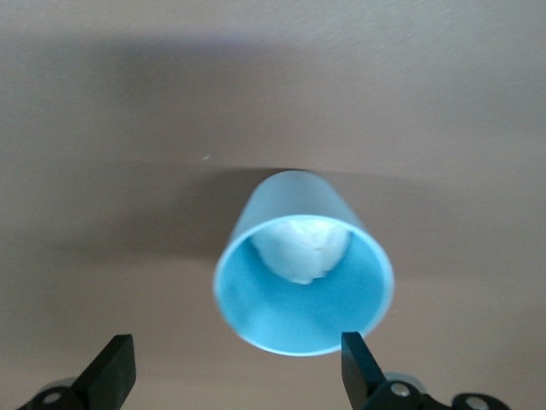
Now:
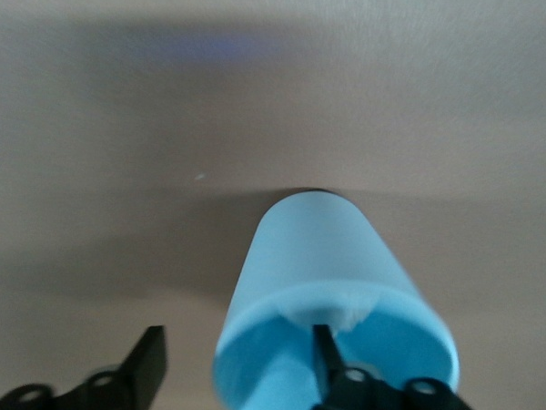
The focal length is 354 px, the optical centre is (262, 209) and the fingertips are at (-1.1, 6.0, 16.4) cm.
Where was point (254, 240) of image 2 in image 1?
[244, 210]
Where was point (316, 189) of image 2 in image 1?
[298, 169]
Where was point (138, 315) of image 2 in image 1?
[147, 277]
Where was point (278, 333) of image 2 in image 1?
[263, 282]
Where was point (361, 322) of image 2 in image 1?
[329, 270]
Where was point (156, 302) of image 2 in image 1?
[162, 264]
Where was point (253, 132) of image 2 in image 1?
[249, 123]
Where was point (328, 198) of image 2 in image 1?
[307, 176]
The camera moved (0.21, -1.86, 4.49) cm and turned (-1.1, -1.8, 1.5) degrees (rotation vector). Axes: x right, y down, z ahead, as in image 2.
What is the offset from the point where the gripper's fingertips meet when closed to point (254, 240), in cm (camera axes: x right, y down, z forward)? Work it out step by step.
In image 1: (244, 210)
Lens distortion: small
Corrected for the turn = (244, 210) rotated by (1.1, 1.8, -1.5) degrees = (255, 204)
Shift in y = 204 - 240 = -36 px
Pixels from centre = 204 - 209 = -5 px
Depth = (focal length * move down - pixels from centre * move ahead) / shift = (354 * (-1.86) - (-5) * 4.49) / (-36) = (-658.44 - (-22.45)) / (-36) = -635.99 / (-36) = 17.7 cm
Right of the camera = (x - centre x) * depth / focal length = (254 - 262) * 17.7 / 354 = -0.4 cm
Down from the camera = (y - centre y) * depth / focal length = (240 - 209) * 17.7 / 354 = 1.5 cm
From the fingertips = (right, down, depth) - fingertips = (-0.4, 1.5, 17.7) - (-1.1, 6.0, 16.4) = (0.7, -4.5, 1.3) cm
Would the fingertips close on that exact spot? no
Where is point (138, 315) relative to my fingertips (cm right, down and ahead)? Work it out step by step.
In image 1: (147, 277)
Lens distortion: small
Corrected for the turn = (147, 277) rotated by (1.1, 1.8, -1.5) degrees = (161, 272)
Shift in y = 272 - 315 = -43 px
Pixels from centre = 272 - 209 = 63 px
Depth = (focal length * move down - pixels from centre * move ahead) / shift = (354 * (-1.86) - 63 * 4.49) / (-43) = (-658.44 - 282.87) / (-43) = -941.31 / (-43) = 21.9 cm
Right of the camera = (x - centre x) * depth / focal length = (138 - 262) * 21.9 / 354 = -7.7 cm
Down from the camera = (y - centre y) * depth / focal length = (315 - 209) * 21.9 / 354 = 6.6 cm
From the fingertips = (right, down, depth) - fingertips = (-7.7, 6.6, 21.9) - (-1.1, 6.0, 16.4) = (-6.6, 0.6, 5.5) cm
Would the fingertips close on that exact spot? no
